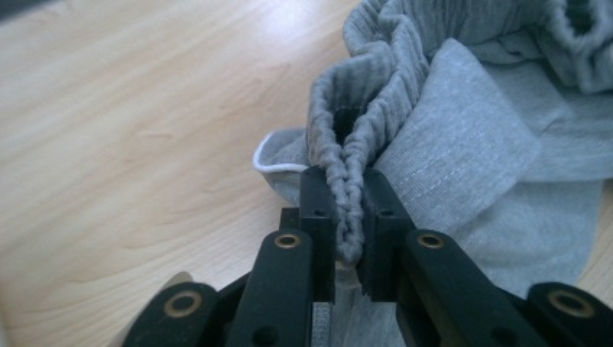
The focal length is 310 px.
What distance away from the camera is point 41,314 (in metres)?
0.16

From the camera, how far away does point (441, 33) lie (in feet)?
0.68

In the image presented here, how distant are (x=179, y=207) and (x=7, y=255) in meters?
0.10

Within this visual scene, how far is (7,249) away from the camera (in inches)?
6.97

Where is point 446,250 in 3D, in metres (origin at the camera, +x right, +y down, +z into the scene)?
(0.030, 0.017, 0.068)

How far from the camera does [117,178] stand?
196mm

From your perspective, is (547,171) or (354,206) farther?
(547,171)

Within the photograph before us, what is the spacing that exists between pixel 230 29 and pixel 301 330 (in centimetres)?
25.4

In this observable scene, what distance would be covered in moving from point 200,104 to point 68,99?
0.10 m

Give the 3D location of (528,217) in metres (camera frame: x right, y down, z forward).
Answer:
(0.122, 0.024, 0.172)

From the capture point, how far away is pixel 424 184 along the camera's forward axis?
0.12 meters

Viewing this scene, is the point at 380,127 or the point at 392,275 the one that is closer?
the point at 392,275

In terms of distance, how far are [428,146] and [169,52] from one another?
210mm

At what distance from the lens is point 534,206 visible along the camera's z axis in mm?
176

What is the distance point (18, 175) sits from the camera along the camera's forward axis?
0.20m

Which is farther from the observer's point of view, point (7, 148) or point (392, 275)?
point (7, 148)

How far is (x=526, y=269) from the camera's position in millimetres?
161
